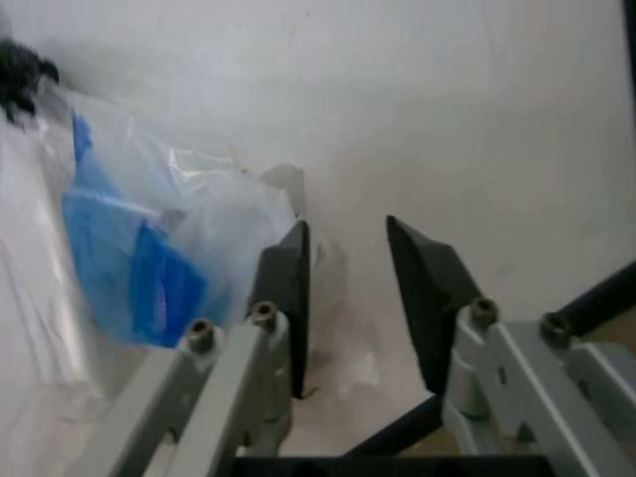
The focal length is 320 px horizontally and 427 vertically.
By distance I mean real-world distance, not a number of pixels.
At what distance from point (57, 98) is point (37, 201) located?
103 mm

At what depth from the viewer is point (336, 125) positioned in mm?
336

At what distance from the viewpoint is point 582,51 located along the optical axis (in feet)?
1.066

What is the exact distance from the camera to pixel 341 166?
352 millimetres

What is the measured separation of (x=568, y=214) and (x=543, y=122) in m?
0.106

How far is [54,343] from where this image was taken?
411mm

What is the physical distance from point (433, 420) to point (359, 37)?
43.3 centimetres

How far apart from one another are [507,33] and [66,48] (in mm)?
420

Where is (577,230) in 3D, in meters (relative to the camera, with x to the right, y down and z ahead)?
(0.335, -0.011, 0.404)

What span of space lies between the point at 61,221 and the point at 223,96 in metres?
0.182

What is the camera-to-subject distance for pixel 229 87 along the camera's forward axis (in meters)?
0.316

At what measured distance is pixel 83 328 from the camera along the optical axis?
12.56 inches

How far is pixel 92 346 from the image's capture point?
0.323 metres

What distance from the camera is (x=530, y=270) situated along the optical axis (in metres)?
0.420

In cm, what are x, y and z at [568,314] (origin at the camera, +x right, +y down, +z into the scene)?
(35.9, 7.7, 44.8)

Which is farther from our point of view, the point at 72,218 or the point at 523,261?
the point at 523,261

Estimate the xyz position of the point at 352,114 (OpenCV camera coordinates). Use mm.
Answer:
(40, -98, 333)

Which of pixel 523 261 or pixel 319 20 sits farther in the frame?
pixel 523 261

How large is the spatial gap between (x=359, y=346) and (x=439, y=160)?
18.3cm

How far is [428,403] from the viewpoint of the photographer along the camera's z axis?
1.633 ft
